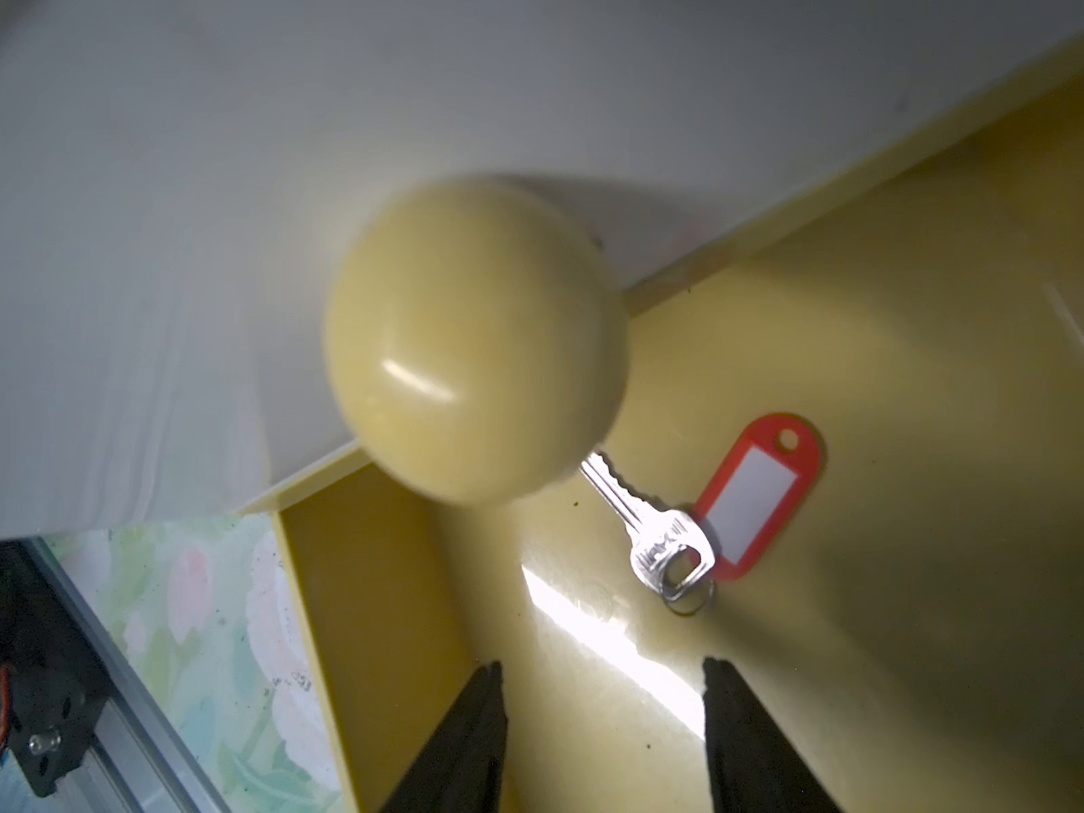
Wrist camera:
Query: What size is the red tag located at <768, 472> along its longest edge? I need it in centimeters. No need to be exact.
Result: 4 centimeters
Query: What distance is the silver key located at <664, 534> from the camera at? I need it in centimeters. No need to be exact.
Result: 14 centimeters
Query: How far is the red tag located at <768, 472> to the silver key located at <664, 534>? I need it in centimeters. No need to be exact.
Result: 3 centimeters
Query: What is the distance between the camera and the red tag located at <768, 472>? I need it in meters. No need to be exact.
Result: 0.13 meters
